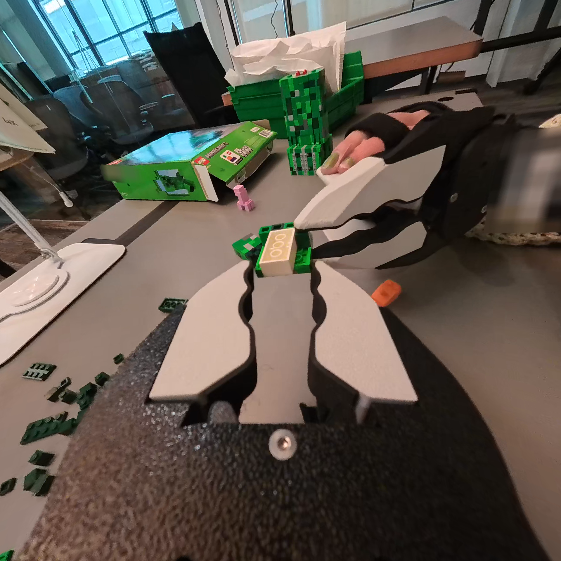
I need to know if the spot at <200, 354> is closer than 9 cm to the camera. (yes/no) yes
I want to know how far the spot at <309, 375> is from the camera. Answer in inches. 3.0
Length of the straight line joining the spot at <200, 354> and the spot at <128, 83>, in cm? 423.4
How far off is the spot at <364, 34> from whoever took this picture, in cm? 297.7
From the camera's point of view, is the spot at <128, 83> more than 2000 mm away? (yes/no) yes
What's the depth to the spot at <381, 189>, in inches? 5.1
